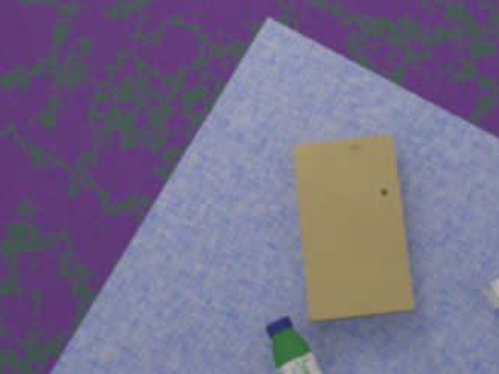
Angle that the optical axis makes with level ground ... 77°
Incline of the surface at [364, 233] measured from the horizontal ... 0°
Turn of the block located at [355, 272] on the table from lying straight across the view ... 85°
